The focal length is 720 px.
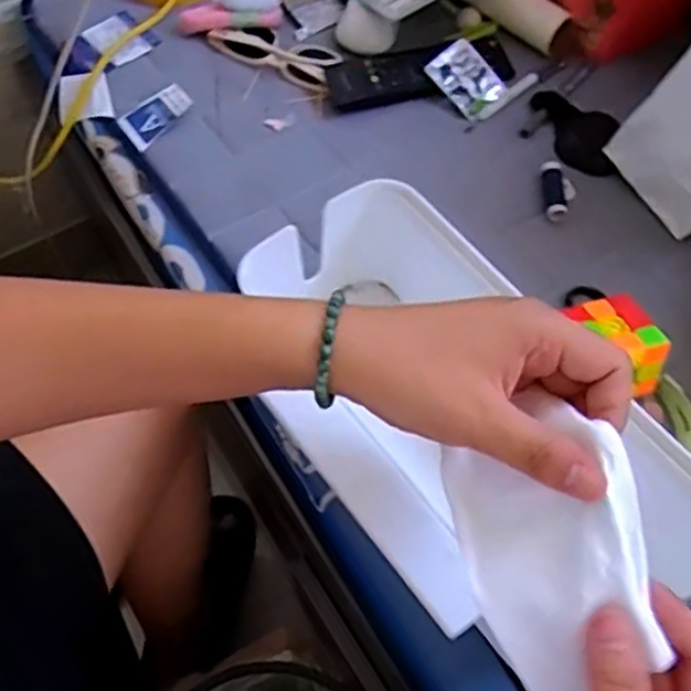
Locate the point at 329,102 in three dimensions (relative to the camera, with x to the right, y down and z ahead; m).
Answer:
(-0.016, -0.238, 0.702)

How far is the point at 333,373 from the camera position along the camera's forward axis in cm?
30.6

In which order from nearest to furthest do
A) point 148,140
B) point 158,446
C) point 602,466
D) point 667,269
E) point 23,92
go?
point 602,466, point 158,446, point 667,269, point 148,140, point 23,92

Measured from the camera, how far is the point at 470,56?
0.71m

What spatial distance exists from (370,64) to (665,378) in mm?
404

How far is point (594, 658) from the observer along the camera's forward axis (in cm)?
27.6

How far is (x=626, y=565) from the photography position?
0.911 ft

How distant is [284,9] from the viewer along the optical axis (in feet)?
2.46

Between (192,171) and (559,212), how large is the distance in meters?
0.34

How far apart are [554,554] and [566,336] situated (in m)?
0.09

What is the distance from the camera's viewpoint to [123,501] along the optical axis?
20.20 inches

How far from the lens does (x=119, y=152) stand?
0.70 metres

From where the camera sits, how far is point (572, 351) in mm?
298

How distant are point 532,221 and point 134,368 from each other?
1.422 feet

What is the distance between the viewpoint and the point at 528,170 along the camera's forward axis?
66.4 centimetres

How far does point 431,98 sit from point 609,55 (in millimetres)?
195

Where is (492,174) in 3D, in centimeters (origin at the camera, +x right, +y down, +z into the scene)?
(13.6, -15.8, 66.3)

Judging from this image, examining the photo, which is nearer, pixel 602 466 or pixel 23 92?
pixel 602 466

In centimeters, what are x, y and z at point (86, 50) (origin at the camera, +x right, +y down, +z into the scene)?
(-26.8, -30.5, 74.2)

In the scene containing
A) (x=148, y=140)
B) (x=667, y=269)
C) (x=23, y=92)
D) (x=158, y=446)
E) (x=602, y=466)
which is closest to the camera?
(x=602, y=466)

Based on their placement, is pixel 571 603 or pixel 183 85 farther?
pixel 183 85

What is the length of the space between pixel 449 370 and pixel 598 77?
0.56m

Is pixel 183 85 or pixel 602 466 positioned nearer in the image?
pixel 602 466
